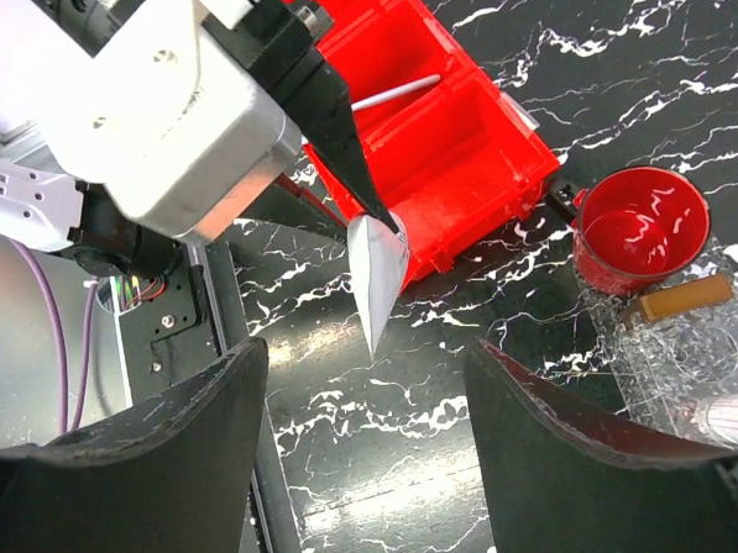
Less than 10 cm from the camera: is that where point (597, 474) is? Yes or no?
yes

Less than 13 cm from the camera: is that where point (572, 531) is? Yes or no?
yes

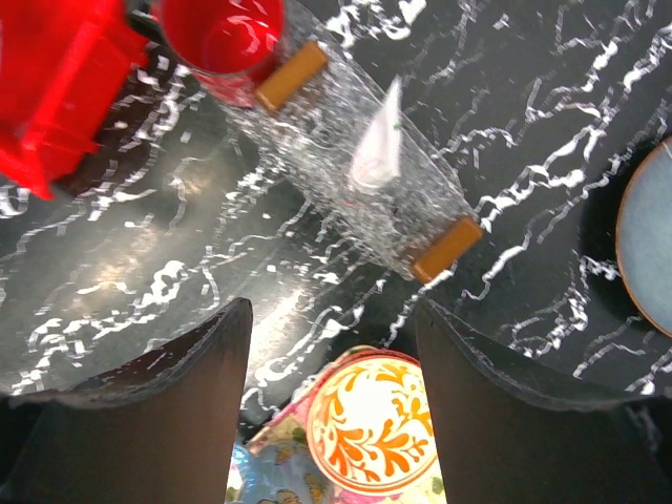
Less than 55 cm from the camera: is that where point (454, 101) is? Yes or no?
yes

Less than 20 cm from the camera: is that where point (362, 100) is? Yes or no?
no

